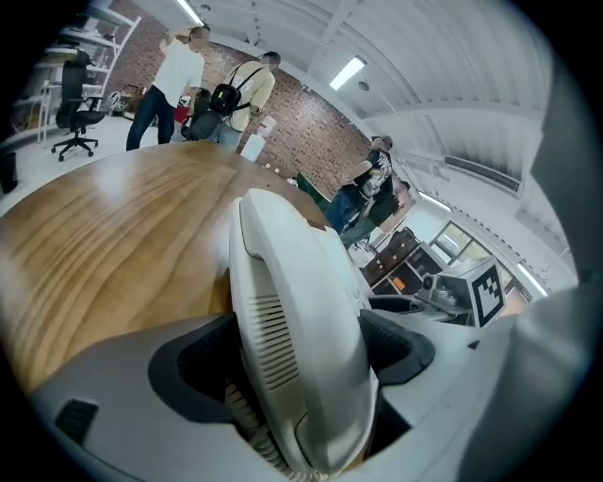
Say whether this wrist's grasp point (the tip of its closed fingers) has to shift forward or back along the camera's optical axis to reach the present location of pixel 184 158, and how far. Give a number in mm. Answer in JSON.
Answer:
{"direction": "forward", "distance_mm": 131}

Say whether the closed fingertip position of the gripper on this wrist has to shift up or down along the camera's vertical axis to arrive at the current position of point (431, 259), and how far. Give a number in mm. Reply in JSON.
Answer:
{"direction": "down", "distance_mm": 149}

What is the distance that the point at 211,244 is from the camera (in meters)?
0.144

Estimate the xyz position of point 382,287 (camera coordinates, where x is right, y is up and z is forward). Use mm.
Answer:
(891, -525, 1395)

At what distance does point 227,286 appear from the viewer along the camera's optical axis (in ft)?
0.398

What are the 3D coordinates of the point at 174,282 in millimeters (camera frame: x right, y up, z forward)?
(-102, -35, 90)

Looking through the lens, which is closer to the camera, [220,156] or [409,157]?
[220,156]

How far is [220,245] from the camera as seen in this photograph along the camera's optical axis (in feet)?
0.499

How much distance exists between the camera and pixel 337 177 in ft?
10.345

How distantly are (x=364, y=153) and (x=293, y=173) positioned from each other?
5.719 feet

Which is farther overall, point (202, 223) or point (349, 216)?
point (349, 216)

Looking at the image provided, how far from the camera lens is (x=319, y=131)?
2.550 meters

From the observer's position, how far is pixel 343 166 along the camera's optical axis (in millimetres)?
3006

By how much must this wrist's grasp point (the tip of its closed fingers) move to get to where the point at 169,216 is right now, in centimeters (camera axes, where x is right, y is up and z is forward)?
(-15.9, 8.0, 1.8)

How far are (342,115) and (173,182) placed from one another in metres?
3.542

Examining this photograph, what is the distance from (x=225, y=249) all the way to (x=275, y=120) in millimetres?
3329

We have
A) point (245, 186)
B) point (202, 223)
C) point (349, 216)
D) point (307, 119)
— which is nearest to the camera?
point (202, 223)

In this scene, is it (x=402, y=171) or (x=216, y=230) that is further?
(x=402, y=171)

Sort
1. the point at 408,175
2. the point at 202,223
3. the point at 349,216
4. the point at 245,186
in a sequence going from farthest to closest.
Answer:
1. the point at 408,175
2. the point at 349,216
3. the point at 245,186
4. the point at 202,223

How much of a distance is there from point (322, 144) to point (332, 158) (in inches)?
14.84

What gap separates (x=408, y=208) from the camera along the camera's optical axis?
3783mm

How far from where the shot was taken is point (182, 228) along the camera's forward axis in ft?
0.431

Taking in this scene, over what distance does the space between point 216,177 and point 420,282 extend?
1.789 metres

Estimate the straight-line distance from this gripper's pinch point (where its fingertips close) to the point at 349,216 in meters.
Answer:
1.476

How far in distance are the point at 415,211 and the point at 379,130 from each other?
8.810 ft

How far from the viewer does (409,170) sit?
288.7 centimetres

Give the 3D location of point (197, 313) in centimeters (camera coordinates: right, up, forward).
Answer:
(-7.9, -5.7, 8.7)
